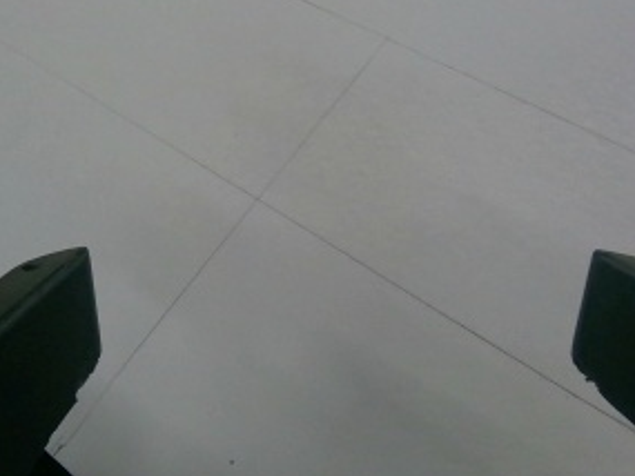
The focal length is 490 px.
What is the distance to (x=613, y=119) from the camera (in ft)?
0.629

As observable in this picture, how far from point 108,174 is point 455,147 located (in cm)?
13.7

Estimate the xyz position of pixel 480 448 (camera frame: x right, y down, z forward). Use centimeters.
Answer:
(4.9, 6.4, 14.9)

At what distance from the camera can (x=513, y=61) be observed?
20.4 cm

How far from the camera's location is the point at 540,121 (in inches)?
7.58

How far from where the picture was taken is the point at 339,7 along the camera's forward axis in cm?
21.8

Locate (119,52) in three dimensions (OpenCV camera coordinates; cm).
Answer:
(-8.9, -8.4, 21.2)

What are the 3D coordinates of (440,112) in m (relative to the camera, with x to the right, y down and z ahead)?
(0.048, -0.050, 0.195)

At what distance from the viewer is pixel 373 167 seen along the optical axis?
7.35 inches

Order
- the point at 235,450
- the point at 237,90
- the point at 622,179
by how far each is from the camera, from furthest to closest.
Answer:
the point at 237,90
the point at 622,179
the point at 235,450

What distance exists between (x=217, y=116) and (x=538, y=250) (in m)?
0.132

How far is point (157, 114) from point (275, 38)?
0.062m

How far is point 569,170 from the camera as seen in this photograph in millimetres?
184

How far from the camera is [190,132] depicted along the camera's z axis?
0.639ft

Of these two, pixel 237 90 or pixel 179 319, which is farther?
pixel 237 90

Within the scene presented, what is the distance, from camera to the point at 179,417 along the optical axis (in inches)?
6.05

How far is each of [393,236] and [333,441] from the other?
0.236ft

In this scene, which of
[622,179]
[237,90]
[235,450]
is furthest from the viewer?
[237,90]

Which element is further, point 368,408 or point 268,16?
point 268,16

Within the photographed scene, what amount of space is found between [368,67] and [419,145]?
0.043 metres

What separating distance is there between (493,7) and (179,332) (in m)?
0.189

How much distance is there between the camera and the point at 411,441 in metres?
0.150

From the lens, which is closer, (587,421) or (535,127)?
(587,421)
